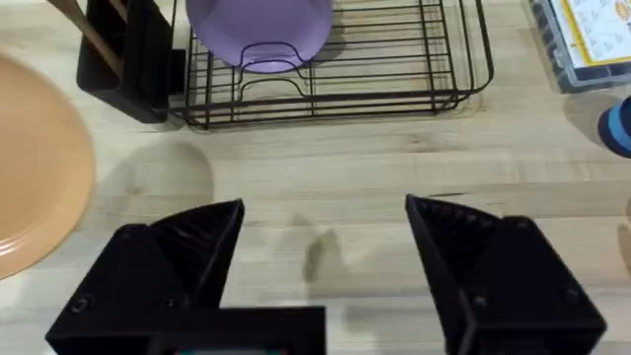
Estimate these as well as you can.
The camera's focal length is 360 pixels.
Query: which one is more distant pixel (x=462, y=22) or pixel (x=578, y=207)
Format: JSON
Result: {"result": "pixel (x=462, y=22)"}
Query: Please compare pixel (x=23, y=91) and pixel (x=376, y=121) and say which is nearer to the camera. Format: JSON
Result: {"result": "pixel (x=23, y=91)"}
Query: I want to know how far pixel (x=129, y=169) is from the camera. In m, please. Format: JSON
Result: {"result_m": 0.492}
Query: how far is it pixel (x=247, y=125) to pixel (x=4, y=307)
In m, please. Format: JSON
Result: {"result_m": 0.380}
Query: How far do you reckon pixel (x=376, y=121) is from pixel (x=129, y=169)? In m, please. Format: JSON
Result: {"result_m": 0.343}
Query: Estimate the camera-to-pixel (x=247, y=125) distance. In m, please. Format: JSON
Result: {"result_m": 0.500}
